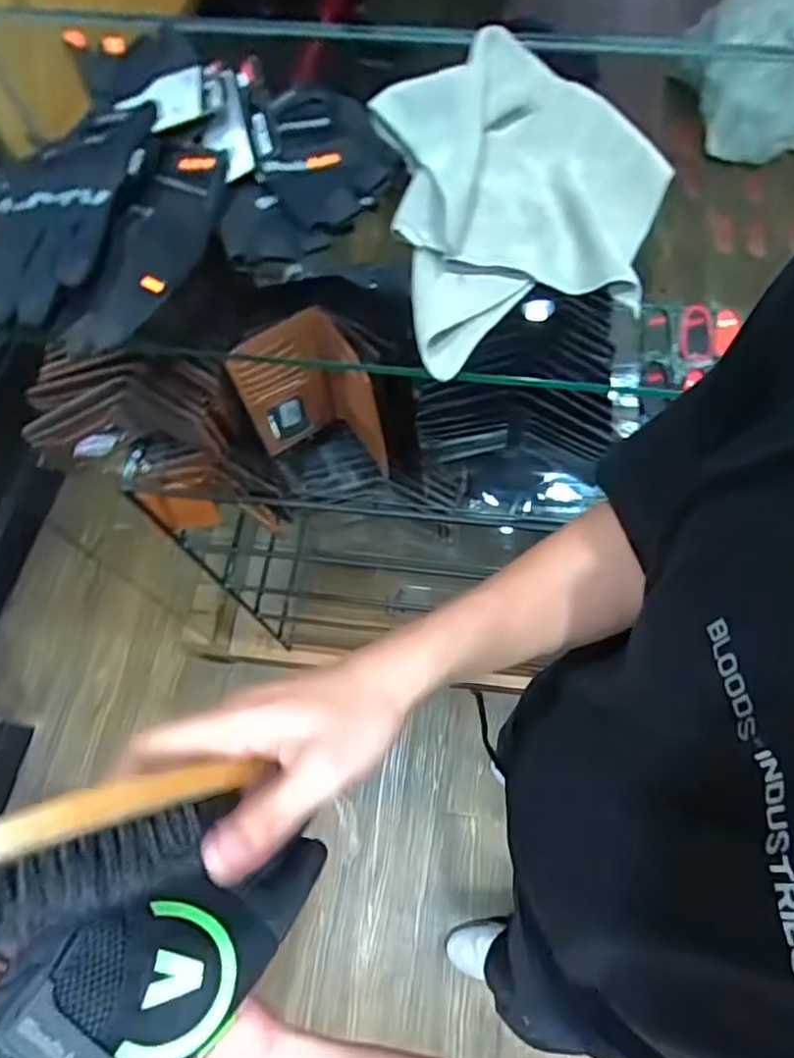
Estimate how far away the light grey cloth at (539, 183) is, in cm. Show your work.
Opposite edges: (483, 27), (581, 296)
Physical size ~ 22.1 cm
Apparent size = sqrt((581 - 483)**2 + (296 - 27)**2) = 286 px
Focal length ~ 640 px
Distance = focal length * physical size / apparent size = 640 * 22.1 / 286 = 49.5 cm
